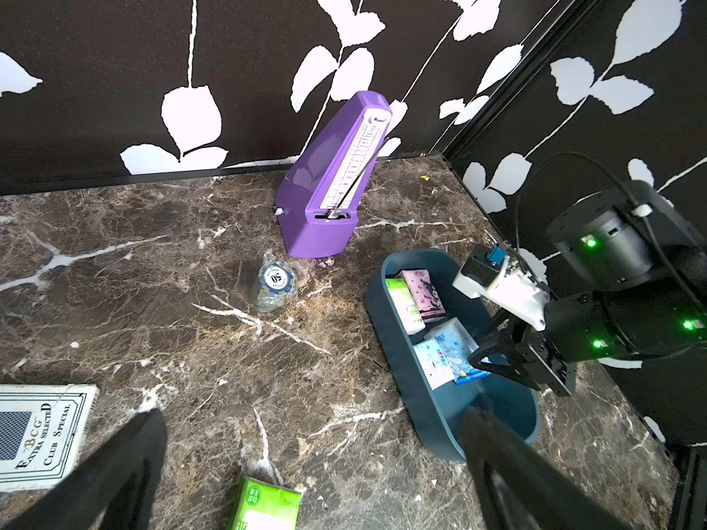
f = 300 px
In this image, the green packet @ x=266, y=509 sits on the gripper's left.
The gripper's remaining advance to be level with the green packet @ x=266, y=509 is 6.8 cm.
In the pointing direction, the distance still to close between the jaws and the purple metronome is 29.3 cm.
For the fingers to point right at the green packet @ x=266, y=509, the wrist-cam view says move down.
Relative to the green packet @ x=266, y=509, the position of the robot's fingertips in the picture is higher.
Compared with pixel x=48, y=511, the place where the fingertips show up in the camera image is higher.
